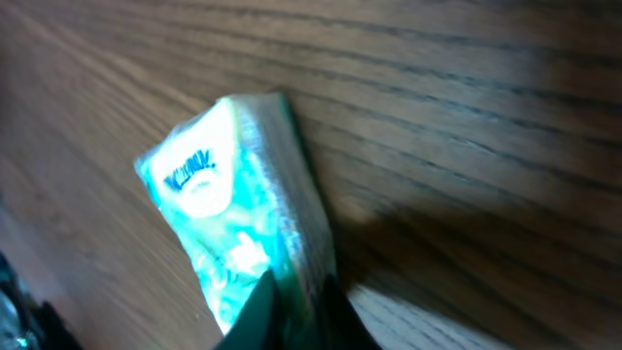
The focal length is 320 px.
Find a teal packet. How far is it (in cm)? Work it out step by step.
Location: (225, 175)
Endpoints: (200, 115), (310, 322)
Apparent size = √((310 - 200)² + (322 - 115)²) = 234 px
Physical size ≈ 6.1 cm
Depth = focal length · physical size / apparent size = 320 · 6.1 / 234 = 8.3 cm
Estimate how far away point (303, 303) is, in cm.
7.8
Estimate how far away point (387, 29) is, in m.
0.074
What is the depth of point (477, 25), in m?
0.064
